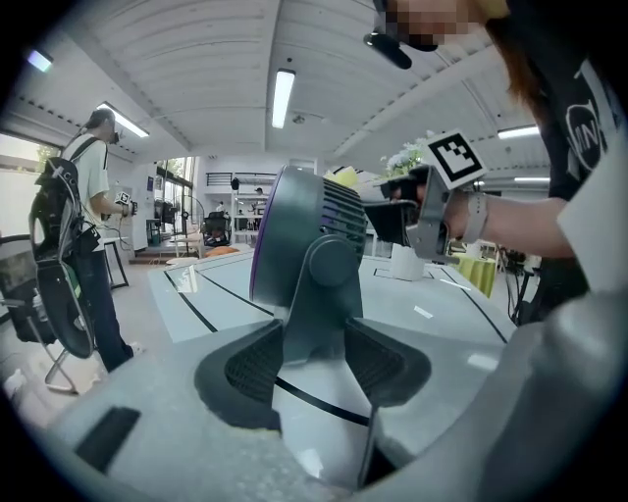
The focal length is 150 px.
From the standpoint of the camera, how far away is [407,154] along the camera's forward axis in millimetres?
291

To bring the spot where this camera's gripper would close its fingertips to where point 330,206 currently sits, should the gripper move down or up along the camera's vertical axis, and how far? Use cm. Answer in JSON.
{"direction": "up", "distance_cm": 8.4}

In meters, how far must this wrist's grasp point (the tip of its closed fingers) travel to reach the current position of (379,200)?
0.149

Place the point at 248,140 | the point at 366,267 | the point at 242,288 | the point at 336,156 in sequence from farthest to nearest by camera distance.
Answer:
the point at 336,156, the point at 248,140, the point at 366,267, the point at 242,288

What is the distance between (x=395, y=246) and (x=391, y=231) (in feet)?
0.559

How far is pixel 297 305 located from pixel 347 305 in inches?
1.53

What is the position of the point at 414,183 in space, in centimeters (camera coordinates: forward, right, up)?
(15.5, 12.4, 7.9)

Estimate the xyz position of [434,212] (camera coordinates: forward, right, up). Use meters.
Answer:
(0.141, 0.138, 0.041)

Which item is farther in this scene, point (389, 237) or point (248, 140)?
point (248, 140)

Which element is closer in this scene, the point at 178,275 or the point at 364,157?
the point at 178,275

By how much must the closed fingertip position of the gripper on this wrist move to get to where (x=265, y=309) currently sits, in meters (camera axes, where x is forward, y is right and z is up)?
(0.111, -0.087, -0.046)

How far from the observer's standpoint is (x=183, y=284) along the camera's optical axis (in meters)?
0.265

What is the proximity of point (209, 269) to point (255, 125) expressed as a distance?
10.874ft

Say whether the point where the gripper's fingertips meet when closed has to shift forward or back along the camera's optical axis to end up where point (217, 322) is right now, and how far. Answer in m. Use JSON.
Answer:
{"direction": "forward", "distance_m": 0.065}

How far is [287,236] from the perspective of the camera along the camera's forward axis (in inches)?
3.79

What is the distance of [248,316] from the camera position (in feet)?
0.651

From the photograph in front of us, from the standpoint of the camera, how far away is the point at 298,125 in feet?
8.283

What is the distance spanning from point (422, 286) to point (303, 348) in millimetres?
323

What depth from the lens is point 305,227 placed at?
3.90 inches

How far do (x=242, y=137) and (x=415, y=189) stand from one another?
3986 mm

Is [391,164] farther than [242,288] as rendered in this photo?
Yes

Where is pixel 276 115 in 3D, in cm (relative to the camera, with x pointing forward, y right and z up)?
(174.1, -57.3, 198.4)

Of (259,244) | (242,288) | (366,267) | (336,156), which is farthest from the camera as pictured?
(336,156)

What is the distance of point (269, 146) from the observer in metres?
3.310

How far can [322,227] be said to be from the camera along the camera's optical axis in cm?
10.4

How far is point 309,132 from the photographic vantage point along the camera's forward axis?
279.7 cm

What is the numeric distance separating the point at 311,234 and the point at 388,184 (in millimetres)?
133
